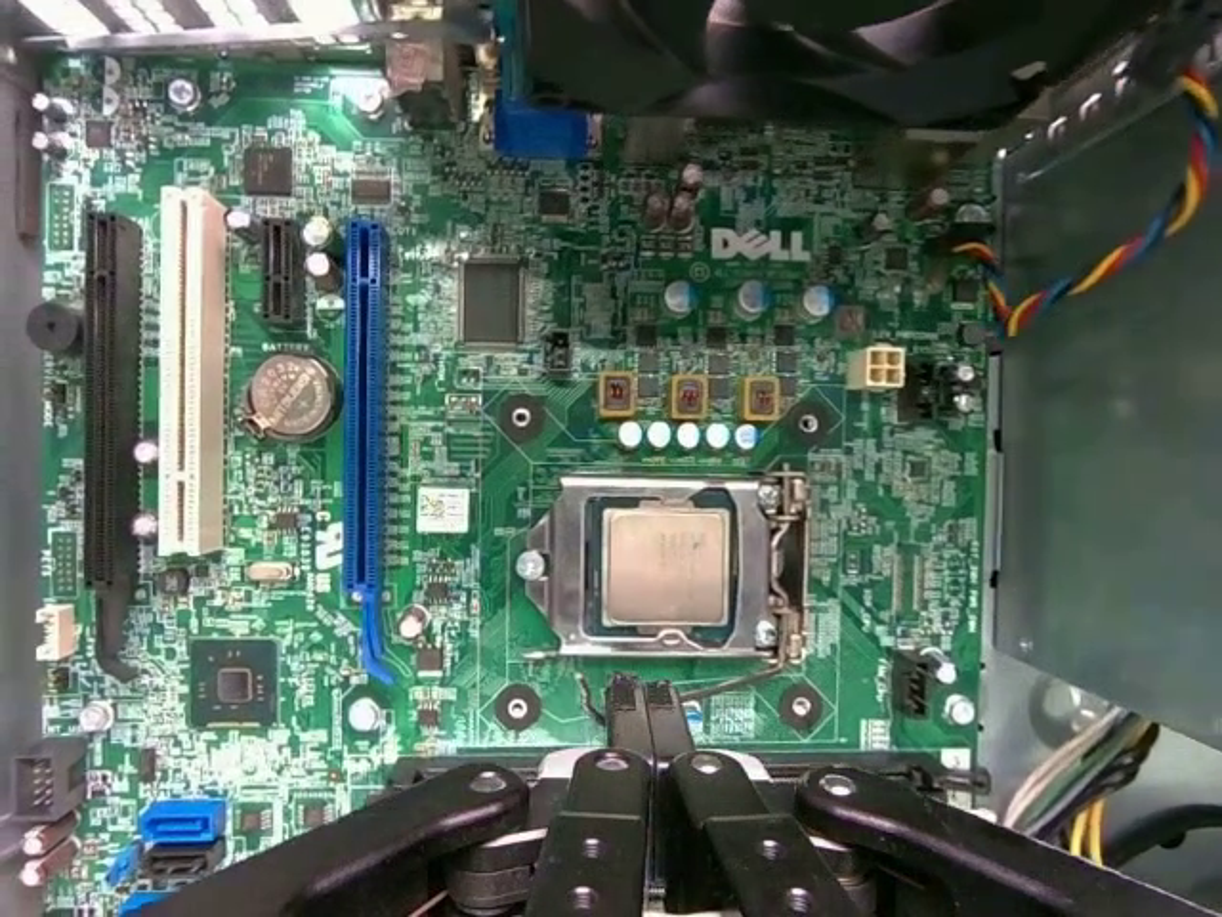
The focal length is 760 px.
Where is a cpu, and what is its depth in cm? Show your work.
Position in the image: (667, 566)
Endpoints: (604, 565), (730, 565)
Span in the image = 730 - 604 = 126 px
Actual span ≈ 3.2 cm
Depth = focal length · actual span / span in the image = 760 · 3.2 / 126 = 19.3 cm
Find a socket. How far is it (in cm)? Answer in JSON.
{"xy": [556, 575], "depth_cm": 19.5}
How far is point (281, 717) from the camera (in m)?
0.193
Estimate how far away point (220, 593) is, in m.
0.191
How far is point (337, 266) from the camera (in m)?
0.185
